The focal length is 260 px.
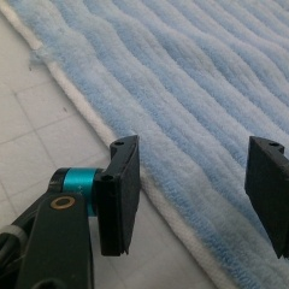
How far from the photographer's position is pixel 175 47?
0.540ft

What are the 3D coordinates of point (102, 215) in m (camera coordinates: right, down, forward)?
(-0.011, 0.018, 0.070)

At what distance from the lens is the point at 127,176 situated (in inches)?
2.95

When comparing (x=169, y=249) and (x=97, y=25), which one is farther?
(x=97, y=25)

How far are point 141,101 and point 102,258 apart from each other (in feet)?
0.24

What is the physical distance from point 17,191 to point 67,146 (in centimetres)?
2.6

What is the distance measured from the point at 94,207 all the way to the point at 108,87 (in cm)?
8.0

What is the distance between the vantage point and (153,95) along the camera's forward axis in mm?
133

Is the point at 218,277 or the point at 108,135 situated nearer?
the point at 218,277

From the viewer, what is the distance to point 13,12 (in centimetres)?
16.0

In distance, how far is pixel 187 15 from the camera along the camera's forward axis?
0.19m

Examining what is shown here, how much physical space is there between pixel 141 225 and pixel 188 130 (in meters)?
0.05

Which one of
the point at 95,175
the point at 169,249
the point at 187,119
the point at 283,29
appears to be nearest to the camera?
the point at 95,175

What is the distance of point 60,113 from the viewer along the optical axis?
4.95 inches

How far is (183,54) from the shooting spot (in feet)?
0.53

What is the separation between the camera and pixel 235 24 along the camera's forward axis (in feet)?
0.62

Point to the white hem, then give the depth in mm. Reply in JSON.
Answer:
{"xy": [95, 124], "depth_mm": 125}

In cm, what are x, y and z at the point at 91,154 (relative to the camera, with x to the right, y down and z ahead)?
(-2.3, 0.4, 11.6)
